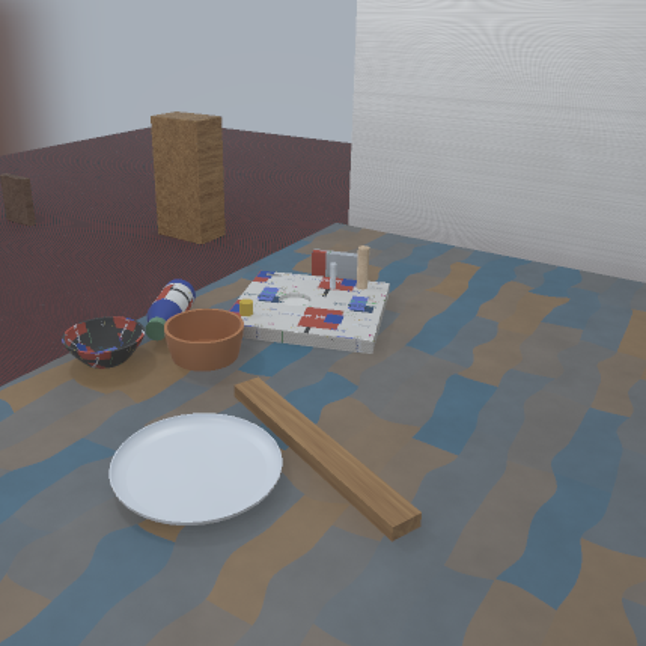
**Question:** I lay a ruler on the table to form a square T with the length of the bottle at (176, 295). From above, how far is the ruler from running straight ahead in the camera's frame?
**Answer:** 87 degrees

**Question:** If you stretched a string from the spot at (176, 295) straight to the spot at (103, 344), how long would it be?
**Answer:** 126 mm

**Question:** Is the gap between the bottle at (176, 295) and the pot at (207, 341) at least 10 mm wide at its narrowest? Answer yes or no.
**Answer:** no

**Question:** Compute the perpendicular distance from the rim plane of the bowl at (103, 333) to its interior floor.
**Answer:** 33 mm

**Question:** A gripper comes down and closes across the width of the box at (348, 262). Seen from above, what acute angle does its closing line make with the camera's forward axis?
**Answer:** 15 degrees

